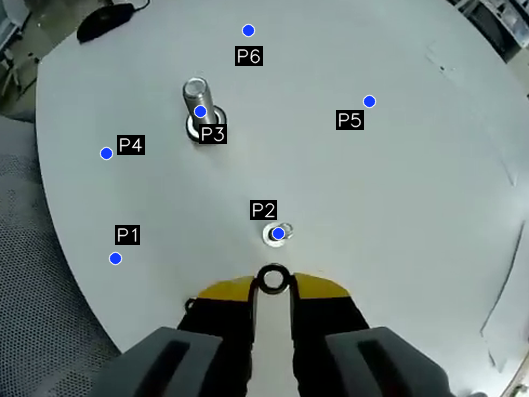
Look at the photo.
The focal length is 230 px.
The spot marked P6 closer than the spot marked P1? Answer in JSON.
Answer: {"answer": false}
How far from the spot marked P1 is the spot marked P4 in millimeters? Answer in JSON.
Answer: {"answer_mm": 103}
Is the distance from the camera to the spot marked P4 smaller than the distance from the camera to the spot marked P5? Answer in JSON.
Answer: {"answer": true}
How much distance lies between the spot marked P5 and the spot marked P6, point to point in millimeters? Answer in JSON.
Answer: {"answer_mm": 174}
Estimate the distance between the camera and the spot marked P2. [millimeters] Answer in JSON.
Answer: {"answer_mm": 173}
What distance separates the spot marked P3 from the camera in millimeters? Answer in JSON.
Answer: {"answer_mm": 152}
